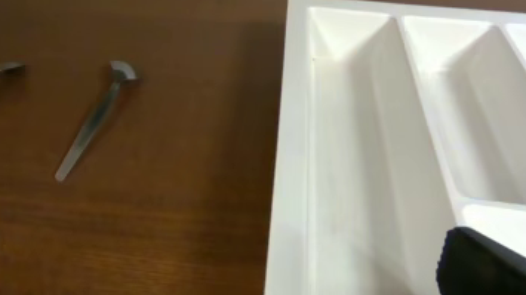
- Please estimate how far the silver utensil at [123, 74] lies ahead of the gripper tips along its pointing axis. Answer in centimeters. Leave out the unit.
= 30.3
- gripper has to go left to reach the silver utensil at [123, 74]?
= Yes
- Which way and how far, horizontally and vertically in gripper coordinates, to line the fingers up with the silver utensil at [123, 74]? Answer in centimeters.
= left 8.0, down 10.1
